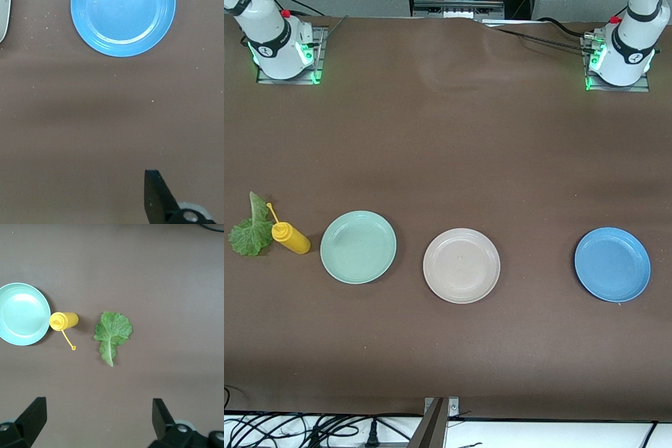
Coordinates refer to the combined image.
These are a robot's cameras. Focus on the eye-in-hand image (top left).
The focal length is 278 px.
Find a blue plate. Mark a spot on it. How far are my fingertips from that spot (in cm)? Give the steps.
Where the fingertips would meet: pixel (63, 176), depth ≈ 16.4 cm
Blue plate: pixel (123, 2), depth ≈ 54.0 cm
Ahead = object depth - fingertip depth = 54.0 - 16.4 = 37.6 cm
Right of the fingertips ≈ 9.2 cm
Down from the fingertips ≈ -19.6 cm
Distance = sqrt(ahead^2 + right^2 + down^2) = sqrt(37.6^2 + 9.2^2 + (-19.6)^2) = 43.4 cm
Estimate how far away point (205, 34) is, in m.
0.559
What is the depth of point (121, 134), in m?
0.616
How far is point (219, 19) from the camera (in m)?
0.551
